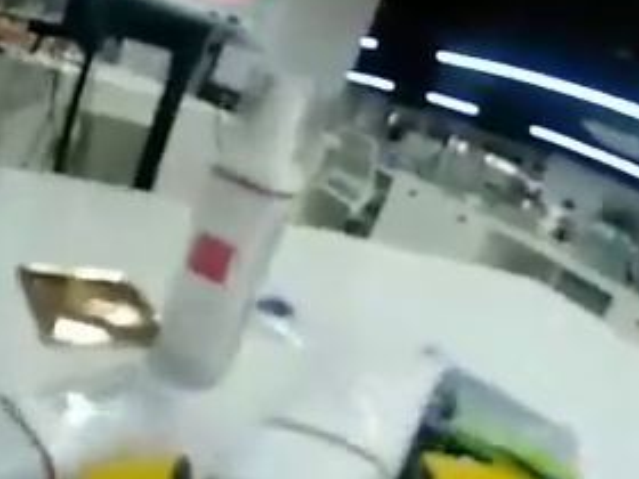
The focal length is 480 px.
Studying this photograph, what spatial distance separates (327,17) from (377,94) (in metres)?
1.01

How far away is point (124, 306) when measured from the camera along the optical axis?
215 millimetres

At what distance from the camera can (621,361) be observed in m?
0.55

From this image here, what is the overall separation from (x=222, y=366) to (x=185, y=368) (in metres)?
0.01

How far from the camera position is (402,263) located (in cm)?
57.1

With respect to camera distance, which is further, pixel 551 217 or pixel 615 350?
pixel 551 217

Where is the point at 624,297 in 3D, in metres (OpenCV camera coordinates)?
(1.460, 0.267, 1.940)

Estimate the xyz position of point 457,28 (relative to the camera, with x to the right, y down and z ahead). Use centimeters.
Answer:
(149.3, -227.7, 464.5)

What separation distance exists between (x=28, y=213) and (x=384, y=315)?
0.865 feet

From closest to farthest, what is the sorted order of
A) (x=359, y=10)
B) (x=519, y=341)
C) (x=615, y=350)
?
(x=519, y=341) < (x=615, y=350) < (x=359, y=10)

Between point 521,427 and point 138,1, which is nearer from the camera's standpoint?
point 521,427

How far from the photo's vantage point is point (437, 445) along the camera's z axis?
0.655ft

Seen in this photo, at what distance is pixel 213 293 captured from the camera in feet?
0.56

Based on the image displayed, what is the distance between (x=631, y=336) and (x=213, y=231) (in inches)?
89.98

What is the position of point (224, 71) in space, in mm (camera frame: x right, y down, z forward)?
(-929, -1670, 4472)

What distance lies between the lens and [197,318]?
175 mm

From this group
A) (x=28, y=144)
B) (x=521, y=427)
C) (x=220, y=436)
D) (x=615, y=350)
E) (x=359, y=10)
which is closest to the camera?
(x=220, y=436)

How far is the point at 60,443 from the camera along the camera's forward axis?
9.1cm

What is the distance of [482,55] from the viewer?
15.287 ft

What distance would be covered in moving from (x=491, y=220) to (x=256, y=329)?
251.3 cm

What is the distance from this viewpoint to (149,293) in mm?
241

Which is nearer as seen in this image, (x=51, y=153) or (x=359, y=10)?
(x=51, y=153)

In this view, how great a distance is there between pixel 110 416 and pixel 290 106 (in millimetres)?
117
